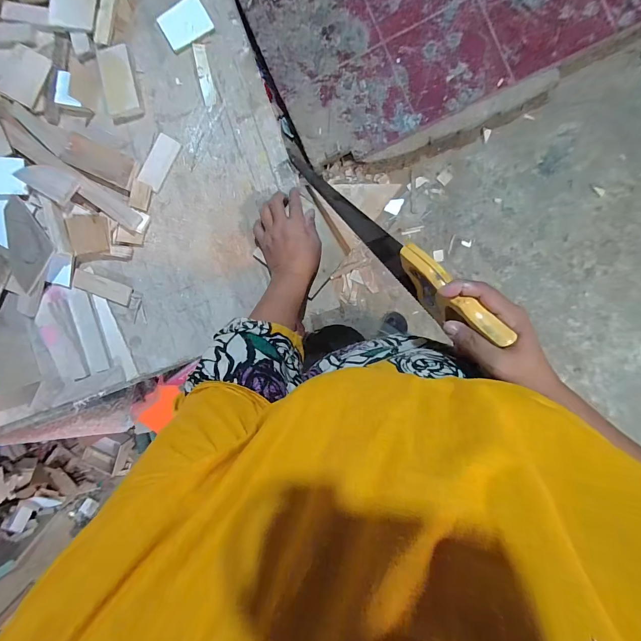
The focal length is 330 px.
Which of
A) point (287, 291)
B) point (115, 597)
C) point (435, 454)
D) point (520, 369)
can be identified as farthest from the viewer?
point (287, 291)

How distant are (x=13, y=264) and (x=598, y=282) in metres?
1.560

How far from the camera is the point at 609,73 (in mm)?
1053

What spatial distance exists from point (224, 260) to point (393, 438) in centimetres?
42.6

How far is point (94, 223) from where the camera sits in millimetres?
520

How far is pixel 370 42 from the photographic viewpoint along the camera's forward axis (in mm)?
1013

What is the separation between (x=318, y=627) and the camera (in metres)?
0.137

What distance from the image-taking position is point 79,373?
556 millimetres

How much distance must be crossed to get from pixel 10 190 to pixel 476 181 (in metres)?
1.233

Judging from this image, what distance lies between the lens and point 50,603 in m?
0.141

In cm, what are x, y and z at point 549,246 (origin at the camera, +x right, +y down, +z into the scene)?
(76.9, -25.1, 113.7)

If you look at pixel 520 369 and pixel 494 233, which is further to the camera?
pixel 494 233

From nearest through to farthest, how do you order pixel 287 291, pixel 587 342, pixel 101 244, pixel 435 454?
pixel 435 454, pixel 287 291, pixel 101 244, pixel 587 342

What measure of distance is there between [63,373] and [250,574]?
0.581m

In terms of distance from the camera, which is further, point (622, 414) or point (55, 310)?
point (622, 414)

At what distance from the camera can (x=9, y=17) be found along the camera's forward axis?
50.5 centimetres

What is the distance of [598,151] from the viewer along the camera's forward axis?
109.0 centimetres

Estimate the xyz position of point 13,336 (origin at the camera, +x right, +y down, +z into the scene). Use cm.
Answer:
(-55.5, 2.9, 57.3)

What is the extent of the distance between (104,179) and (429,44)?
3.386 ft

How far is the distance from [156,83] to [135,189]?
17.2 cm

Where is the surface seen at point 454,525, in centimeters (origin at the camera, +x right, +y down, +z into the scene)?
(6.4, 9.8, 16.3)

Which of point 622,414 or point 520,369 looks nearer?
point 520,369

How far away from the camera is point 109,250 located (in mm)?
531
